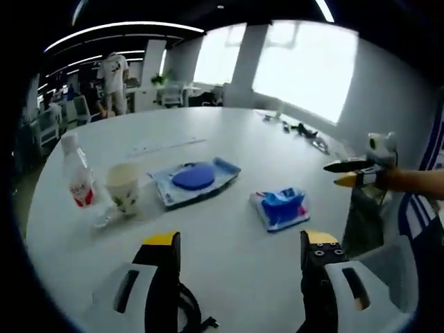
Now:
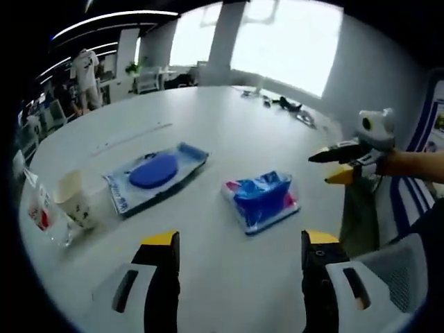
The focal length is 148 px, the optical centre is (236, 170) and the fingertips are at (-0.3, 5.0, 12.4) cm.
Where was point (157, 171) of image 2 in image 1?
[198, 177]
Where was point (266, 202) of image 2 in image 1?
[284, 210]
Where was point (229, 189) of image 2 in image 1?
[257, 196]
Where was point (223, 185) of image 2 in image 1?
[252, 194]
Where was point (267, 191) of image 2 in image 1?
[285, 202]
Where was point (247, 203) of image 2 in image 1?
[271, 208]
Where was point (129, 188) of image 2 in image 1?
[172, 187]
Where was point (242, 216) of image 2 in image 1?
[267, 217]
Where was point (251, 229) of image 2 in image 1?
[272, 228]
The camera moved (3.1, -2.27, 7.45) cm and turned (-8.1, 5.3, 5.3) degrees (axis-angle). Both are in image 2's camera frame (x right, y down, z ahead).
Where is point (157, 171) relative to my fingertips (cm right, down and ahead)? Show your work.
Match in image 1: (198, 177)
Lens distortion: too large to triangulate
Estimated depth ~ 26.0 cm
Right of the camera ~ -15.6 cm
Down from the camera ~ 0.0 cm
Offset = (right, down, depth) - fingertips = (-15.6, 0.0, 26.0) - (-0.3, 5.0, 12.4) = (-15.3, -5.0, 13.6) cm
Between the fingers? no
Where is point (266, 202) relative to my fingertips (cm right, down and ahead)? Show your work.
Match in image 1: (284, 210)
Lens distortion: too large to triangulate
Estimated depth ~ 24.9 cm
Right of the camera = (x - centre x) * depth / focal length = (266 - 236) * 24.9 / 148 = 5.0 cm
Down from the camera = (y - centre y) * depth / focal length = (202 - 170) * 24.9 / 148 = 5.4 cm
Offset = (right, down, depth) - fingertips = (5.0, 5.4, 24.9) - (-0.3, 5.0, 12.4) = (5.3, 0.4, 12.5) cm
Between the fingers? no
